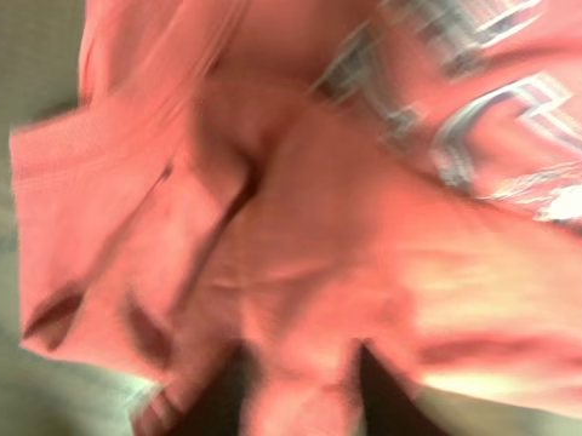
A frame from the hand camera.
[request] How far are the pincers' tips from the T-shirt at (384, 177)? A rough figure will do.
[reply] ~3 inches
